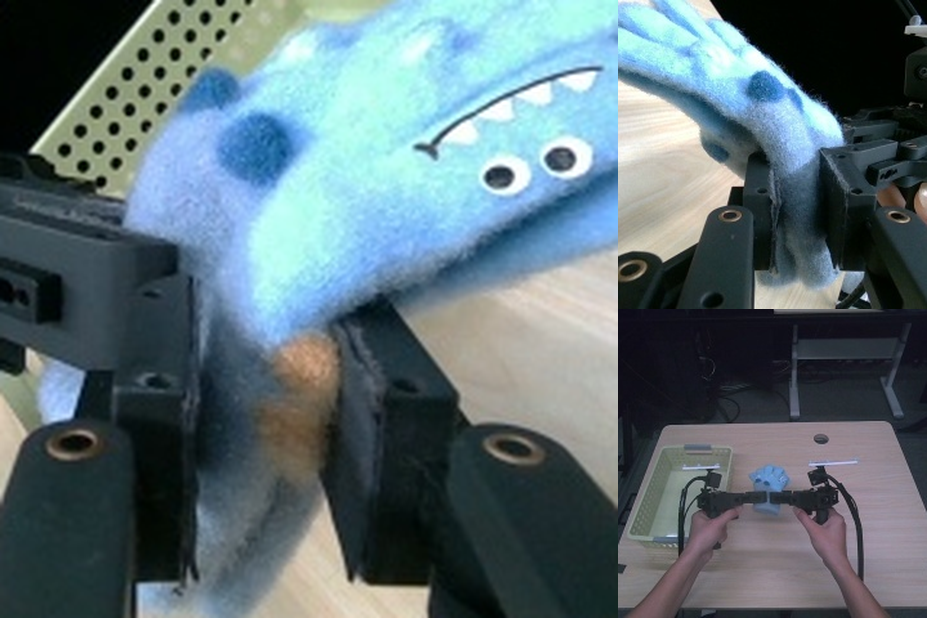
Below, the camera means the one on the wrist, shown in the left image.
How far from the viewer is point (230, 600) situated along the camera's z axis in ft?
0.381

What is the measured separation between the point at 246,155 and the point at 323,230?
1.7 cm

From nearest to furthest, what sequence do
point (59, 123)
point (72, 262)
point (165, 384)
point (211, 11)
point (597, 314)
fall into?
point (165, 384)
point (72, 262)
point (597, 314)
point (59, 123)
point (211, 11)

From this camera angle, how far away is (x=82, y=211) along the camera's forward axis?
0.145 meters

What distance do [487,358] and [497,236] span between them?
0.183 m

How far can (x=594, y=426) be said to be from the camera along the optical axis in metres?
0.237

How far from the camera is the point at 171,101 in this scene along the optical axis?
42.6 centimetres

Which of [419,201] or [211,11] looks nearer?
[419,201]

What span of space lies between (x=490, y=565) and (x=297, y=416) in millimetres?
36

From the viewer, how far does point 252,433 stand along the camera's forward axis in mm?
92

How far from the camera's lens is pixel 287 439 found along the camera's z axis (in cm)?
9.2

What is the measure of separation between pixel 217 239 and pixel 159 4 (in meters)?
0.353

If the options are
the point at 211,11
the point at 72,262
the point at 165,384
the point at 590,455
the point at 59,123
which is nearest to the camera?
the point at 165,384

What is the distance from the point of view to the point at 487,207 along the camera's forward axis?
0.284 ft

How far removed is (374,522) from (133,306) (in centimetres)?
3.7

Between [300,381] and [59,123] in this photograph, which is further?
[59,123]

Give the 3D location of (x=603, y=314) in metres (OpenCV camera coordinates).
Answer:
(0.096, 0.001, 0.254)

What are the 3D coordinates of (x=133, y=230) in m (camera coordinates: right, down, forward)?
(-0.027, -0.012, 0.106)

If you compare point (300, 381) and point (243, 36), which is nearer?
point (300, 381)

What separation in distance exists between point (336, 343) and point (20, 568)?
5.1 centimetres

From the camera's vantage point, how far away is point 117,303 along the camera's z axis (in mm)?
112

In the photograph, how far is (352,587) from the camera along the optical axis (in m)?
0.248

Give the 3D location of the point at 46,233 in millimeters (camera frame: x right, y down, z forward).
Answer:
(-46, -13, 117)
